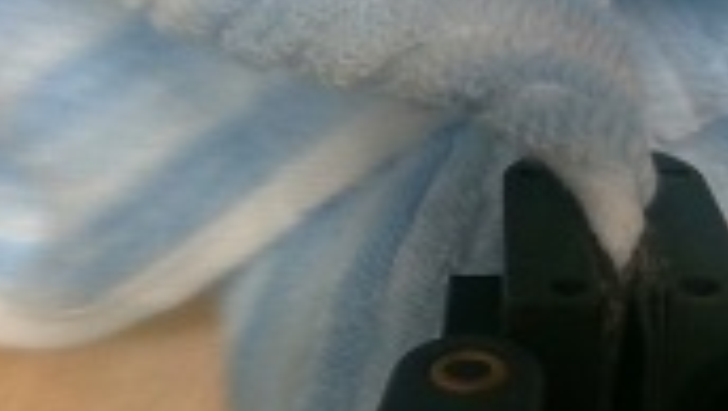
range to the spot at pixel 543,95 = 104 millimeters
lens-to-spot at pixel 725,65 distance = 111 millimeters
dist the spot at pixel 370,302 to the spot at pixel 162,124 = 43 millimeters
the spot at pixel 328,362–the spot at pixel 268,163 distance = 30 millimeters
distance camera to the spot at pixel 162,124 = 144 millimeters
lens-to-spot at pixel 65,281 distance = 151 millimeters
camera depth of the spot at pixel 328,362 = 128 millimeters
